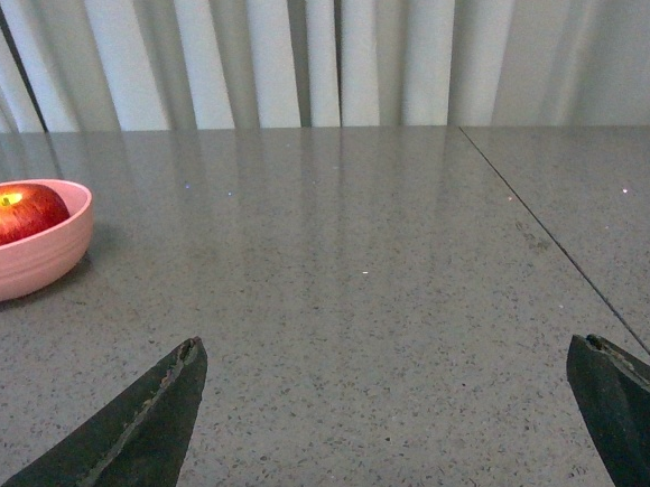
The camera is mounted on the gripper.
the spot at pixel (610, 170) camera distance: 21.0 inches
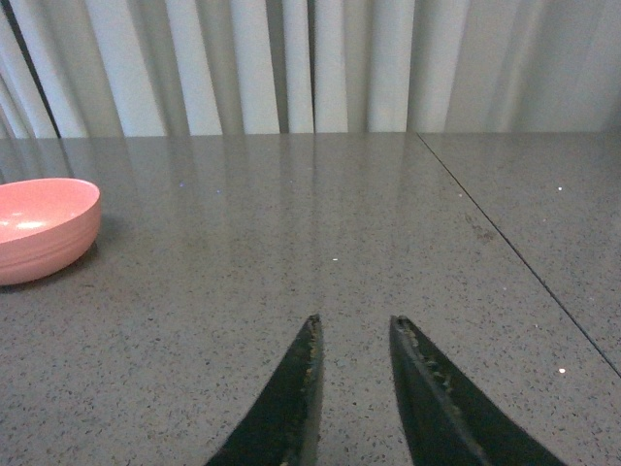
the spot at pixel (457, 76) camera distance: 27.7 inches
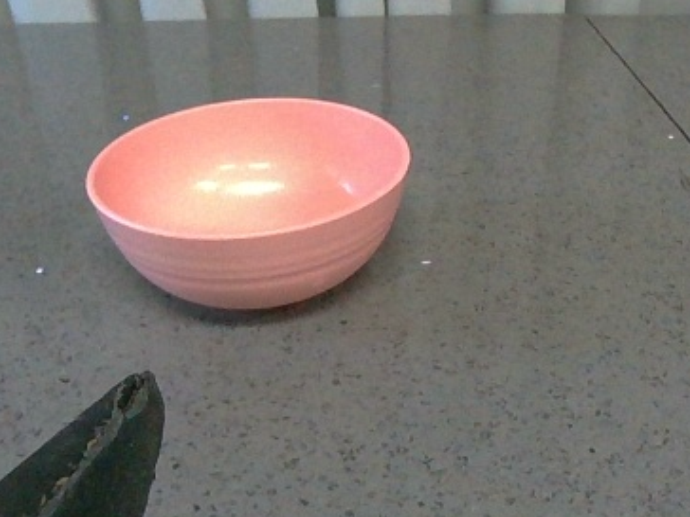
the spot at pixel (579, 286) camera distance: 13.2 inches
